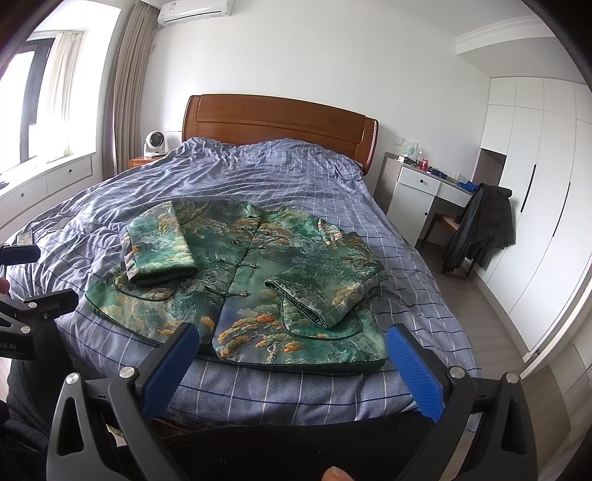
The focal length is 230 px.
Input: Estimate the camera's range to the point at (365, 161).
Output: approx. 1.90 m
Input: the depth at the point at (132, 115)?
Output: approx. 1.70 m
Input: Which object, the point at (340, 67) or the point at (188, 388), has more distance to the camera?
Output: the point at (340, 67)
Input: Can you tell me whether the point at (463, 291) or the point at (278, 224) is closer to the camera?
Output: the point at (278, 224)
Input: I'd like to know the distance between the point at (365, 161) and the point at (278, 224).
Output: approx. 1.59 m
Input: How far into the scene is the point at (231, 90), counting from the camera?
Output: approx. 1.73 m
